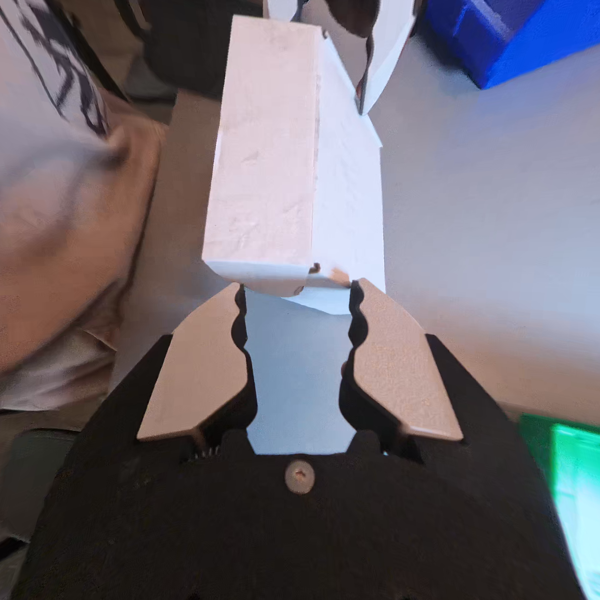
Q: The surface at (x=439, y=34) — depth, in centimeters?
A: 29.1 centimeters
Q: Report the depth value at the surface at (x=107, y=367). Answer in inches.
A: 11.5 inches
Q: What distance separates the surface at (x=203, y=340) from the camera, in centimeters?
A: 8.8 centimeters
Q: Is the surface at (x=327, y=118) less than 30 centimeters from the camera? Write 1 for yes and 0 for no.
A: 1
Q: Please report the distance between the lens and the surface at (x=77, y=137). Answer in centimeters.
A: 21.5 centimeters
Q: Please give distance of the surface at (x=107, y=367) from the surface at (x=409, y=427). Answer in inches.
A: 13.5 inches
